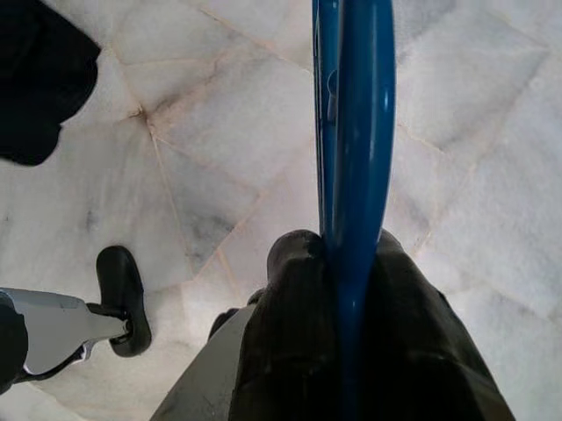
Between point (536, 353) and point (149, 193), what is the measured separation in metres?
0.774

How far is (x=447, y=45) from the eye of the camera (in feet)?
2.096

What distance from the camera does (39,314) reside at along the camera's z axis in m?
0.397

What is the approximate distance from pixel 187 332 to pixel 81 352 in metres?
0.204

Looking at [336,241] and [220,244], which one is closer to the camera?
[336,241]

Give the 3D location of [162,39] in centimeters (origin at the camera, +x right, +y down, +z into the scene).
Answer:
(-21.7, -30.4, 65.2)

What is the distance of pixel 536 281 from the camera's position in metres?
0.648

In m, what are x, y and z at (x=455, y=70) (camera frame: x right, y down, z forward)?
(0.318, -0.242, 0.638)

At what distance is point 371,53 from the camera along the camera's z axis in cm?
6.0

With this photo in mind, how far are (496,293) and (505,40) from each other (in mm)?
460

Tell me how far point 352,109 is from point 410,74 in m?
0.659

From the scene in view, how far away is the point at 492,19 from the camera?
636mm

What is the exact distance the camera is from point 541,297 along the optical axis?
644 mm

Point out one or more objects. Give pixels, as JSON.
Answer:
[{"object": "blue hanger", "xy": [356, 132]}]

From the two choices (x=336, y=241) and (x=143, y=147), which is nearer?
(x=336, y=241)

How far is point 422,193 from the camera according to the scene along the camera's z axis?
0.641 metres

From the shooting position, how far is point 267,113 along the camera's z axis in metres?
0.649
